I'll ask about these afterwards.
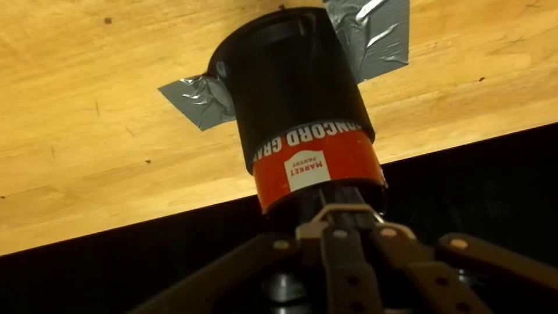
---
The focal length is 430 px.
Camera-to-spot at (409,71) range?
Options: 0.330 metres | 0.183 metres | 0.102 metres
0.330 metres
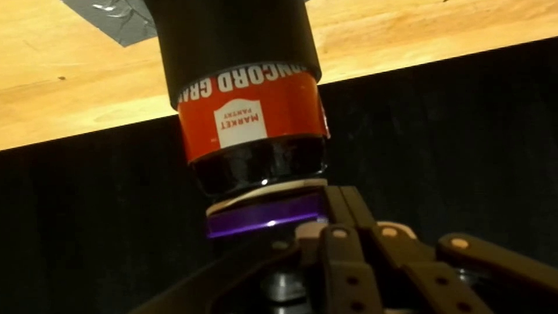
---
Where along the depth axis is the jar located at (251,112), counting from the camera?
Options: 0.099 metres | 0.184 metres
0.184 metres
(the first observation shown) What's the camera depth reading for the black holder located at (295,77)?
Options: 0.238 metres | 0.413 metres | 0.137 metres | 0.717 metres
0.238 metres
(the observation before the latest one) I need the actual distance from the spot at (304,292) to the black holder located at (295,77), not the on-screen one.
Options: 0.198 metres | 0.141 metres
0.141 metres
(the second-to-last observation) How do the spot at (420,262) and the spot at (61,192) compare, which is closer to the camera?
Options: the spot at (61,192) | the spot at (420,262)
the spot at (420,262)
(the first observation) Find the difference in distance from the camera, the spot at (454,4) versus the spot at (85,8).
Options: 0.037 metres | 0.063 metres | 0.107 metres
0.063 metres
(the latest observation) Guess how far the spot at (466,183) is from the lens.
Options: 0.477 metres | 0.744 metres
0.744 metres
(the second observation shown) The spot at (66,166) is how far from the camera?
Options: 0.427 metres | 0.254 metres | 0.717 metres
0.717 metres
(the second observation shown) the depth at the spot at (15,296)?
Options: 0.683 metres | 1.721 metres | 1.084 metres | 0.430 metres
0.683 metres
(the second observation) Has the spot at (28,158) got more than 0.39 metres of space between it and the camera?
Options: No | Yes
Yes
